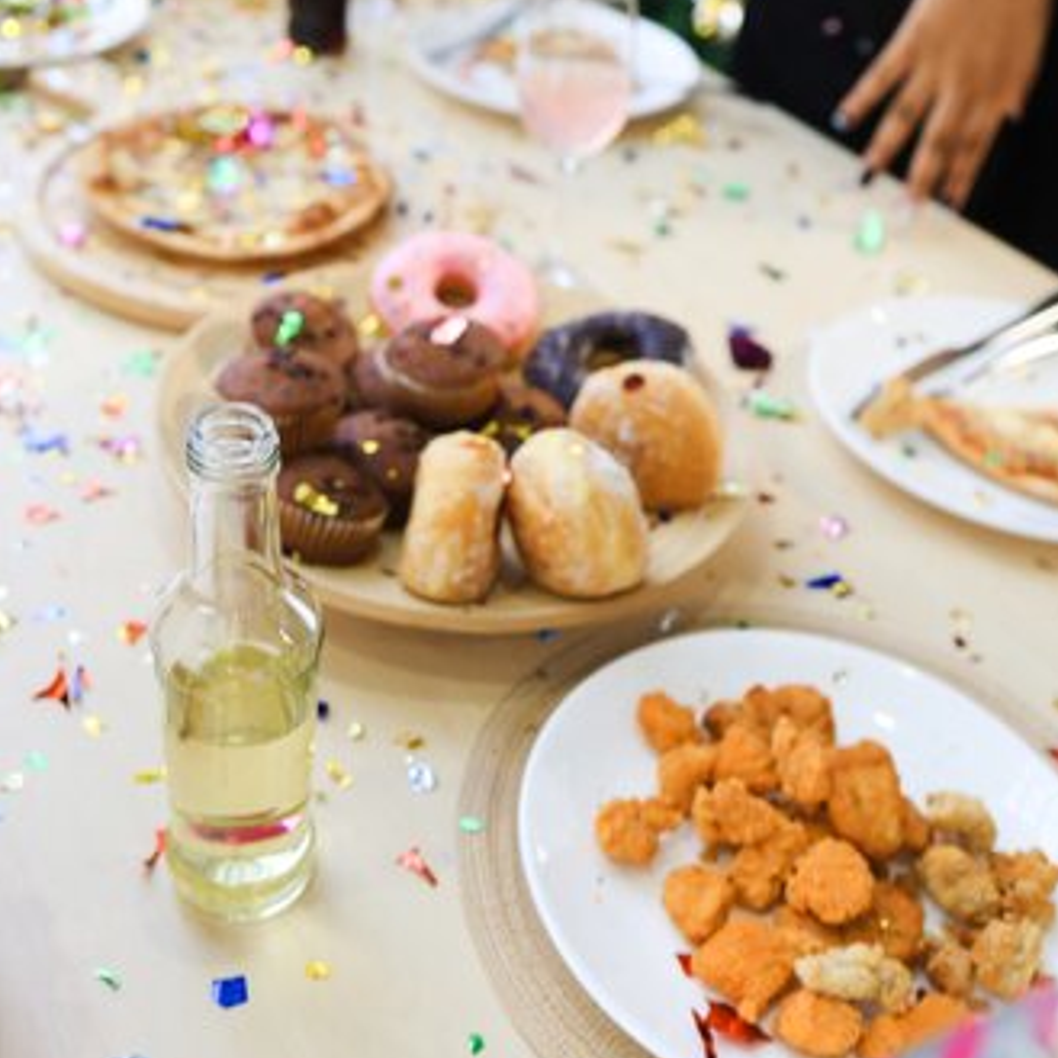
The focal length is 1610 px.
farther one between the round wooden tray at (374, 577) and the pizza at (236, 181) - the pizza
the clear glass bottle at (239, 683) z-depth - 63.9 centimeters
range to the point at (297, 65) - 130.8 centimeters
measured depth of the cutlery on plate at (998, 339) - 102.1 centimeters
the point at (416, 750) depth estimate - 74.8 centimeters
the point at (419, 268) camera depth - 95.7 centimeters
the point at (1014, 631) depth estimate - 84.0 centimeters
